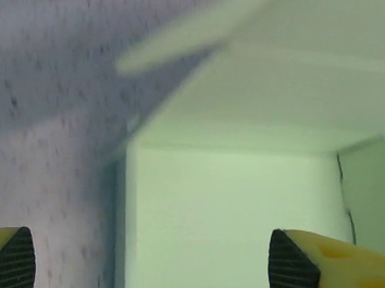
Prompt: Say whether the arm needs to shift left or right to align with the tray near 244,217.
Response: right

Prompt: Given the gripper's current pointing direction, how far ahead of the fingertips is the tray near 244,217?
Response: around 4.7 in

